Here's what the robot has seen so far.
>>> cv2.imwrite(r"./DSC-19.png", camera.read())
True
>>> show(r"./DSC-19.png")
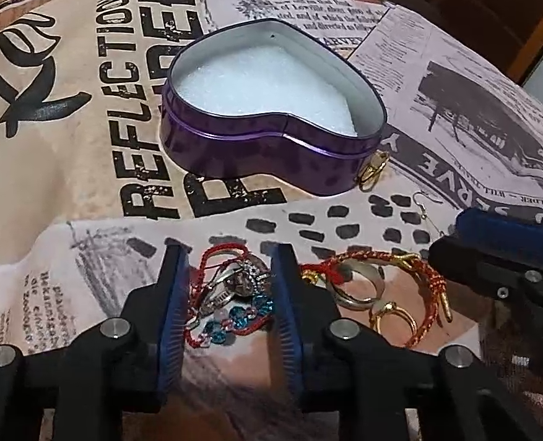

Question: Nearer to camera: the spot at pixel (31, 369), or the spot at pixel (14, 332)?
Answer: The spot at pixel (31, 369).

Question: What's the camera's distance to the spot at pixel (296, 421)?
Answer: 101 millimeters.

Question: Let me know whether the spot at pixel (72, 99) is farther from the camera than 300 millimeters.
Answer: No.

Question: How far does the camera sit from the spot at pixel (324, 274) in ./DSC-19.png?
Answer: 143 millimeters.

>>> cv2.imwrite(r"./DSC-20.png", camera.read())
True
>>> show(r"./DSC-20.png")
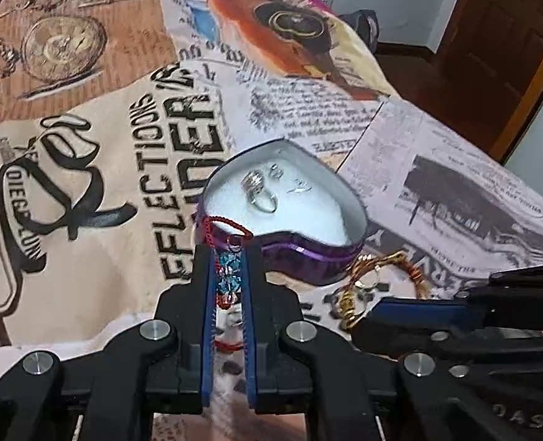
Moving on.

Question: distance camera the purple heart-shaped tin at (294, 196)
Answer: 242 millimeters.

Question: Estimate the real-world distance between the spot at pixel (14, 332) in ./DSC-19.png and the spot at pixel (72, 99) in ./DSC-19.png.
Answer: 116 millimeters.

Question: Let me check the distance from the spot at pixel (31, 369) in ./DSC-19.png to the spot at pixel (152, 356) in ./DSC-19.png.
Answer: 26 millimeters.

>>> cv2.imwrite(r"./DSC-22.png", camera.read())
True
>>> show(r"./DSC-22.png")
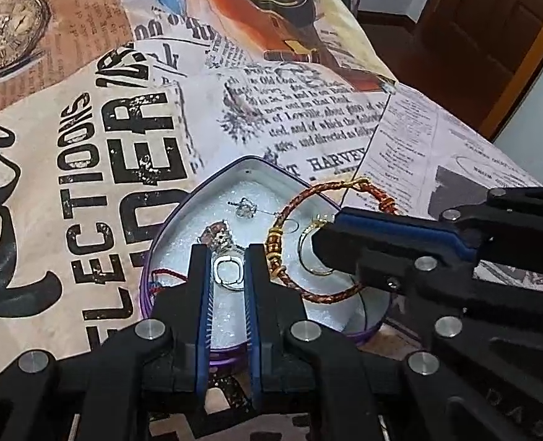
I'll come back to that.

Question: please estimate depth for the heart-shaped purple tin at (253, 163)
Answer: 182 millimeters.

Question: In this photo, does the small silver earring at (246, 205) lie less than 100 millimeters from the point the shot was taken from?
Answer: No.

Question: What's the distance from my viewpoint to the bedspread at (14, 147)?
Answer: 203 millimeters.

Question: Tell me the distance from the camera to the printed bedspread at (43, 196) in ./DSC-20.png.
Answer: 238 millimeters.

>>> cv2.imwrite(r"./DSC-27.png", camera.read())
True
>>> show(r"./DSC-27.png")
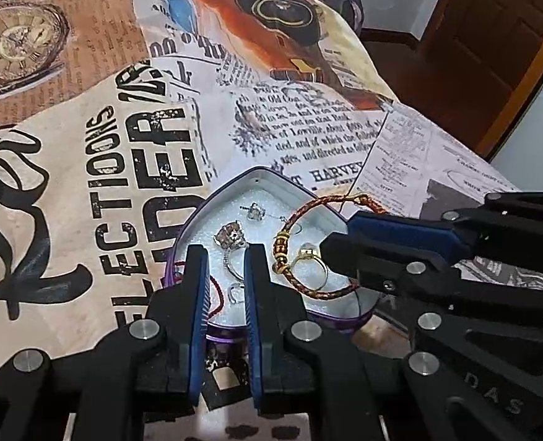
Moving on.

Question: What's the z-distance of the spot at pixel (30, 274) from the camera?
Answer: 156 millimeters.

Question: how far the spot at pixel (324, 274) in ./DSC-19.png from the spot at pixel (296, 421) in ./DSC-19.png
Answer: 58 millimeters.

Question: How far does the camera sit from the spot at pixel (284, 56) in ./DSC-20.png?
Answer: 602 millimeters.

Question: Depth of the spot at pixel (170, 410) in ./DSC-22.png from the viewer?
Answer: 73 millimeters.

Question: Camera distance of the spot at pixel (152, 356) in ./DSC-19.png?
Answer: 72 millimeters.

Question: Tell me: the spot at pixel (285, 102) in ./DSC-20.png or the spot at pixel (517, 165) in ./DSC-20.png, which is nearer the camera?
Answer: The spot at pixel (285, 102) in ./DSC-20.png.

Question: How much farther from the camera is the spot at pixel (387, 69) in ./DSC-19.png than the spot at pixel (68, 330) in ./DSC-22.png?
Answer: 116 millimeters.

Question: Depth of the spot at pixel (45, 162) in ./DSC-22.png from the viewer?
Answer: 172 millimeters.

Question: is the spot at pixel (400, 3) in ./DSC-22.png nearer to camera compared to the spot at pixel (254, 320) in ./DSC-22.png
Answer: No.

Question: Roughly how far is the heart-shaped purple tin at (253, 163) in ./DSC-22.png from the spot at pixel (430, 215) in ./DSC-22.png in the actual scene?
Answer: 122 millimeters.

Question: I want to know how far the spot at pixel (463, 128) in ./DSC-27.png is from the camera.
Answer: 1628 millimeters.

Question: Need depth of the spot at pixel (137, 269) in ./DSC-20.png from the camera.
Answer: 194 millimeters.

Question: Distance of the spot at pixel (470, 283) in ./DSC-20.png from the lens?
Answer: 237 millimeters.

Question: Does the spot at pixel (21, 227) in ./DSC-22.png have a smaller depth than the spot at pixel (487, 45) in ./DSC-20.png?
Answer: Yes.

